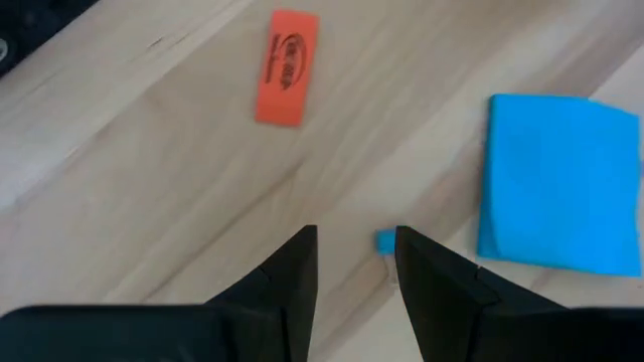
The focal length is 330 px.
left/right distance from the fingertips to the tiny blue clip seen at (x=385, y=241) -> Right by 1.7 cm
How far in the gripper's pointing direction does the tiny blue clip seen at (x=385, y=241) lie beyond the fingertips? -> Approximately 2.8 cm
